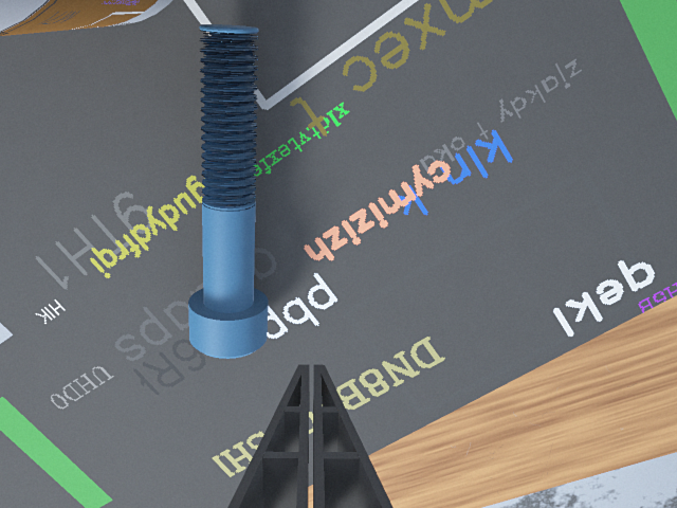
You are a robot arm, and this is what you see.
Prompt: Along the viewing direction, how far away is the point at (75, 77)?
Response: That's 21.3 centimetres.

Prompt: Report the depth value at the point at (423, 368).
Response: I'd say 26.1 centimetres.

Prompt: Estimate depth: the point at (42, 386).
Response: It's 26.5 centimetres away.

